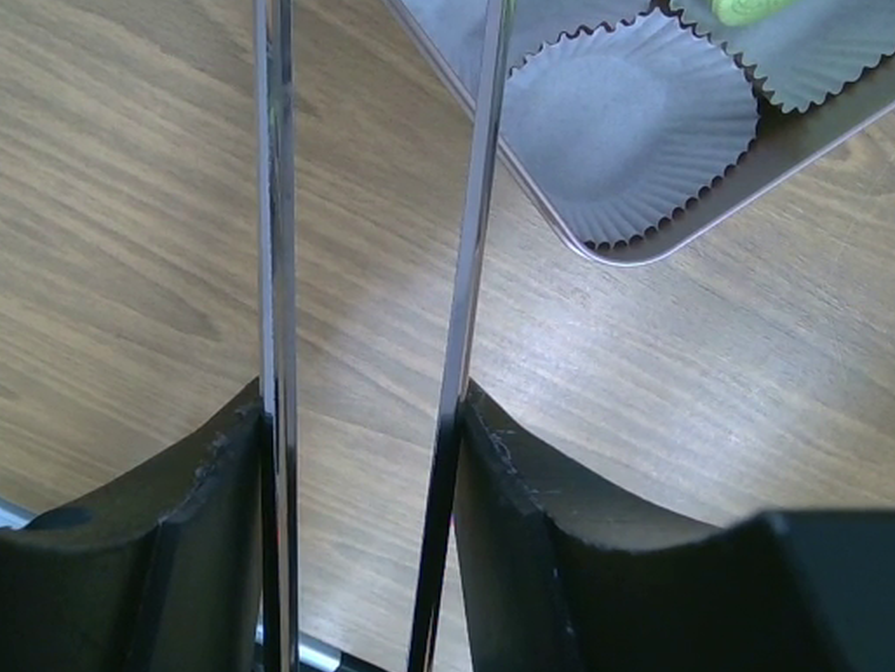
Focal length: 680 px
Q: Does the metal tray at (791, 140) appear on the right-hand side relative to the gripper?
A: yes
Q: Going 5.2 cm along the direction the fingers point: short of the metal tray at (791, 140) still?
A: yes
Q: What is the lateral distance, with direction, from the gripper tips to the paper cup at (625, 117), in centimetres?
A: right 8.5
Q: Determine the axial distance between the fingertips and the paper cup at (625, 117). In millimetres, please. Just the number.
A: 106
